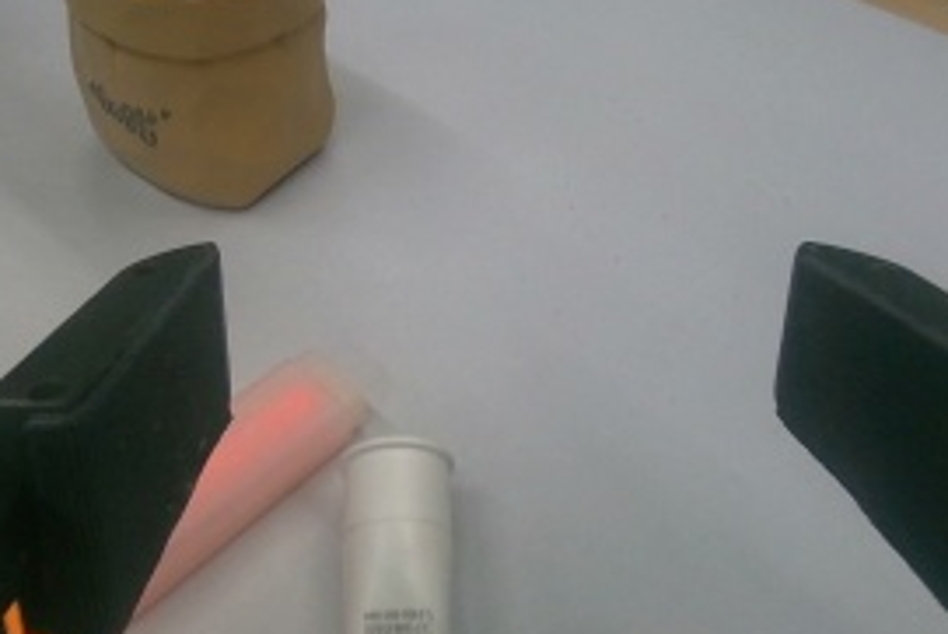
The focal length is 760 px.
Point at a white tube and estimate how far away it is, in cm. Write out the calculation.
Position in the image: (400, 537)
Opposite edges: (344, 548), (449, 548)
Size in pixels = 449 - 344 = 105 px
Actual size: about 2.2 cm
Distance from the camera = focal length * actual size / size in pixels = 760 * 2.2 / 105 = 15.9 cm
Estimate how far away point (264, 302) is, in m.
0.23
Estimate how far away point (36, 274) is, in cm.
22.9
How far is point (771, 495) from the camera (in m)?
0.19
